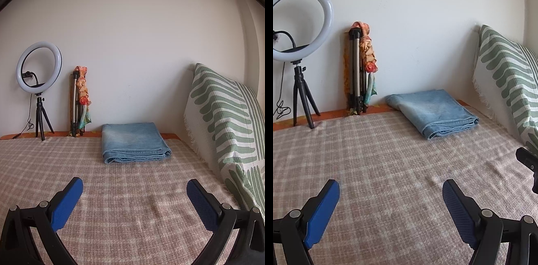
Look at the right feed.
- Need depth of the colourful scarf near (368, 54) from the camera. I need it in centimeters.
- 45 centimeters
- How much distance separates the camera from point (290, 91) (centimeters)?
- 46 centimeters
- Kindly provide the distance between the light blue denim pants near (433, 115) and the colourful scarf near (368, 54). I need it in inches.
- 11 inches
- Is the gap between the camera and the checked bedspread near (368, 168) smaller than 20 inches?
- yes
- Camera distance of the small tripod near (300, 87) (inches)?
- 16 inches
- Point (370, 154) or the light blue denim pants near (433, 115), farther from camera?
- the light blue denim pants near (433, 115)
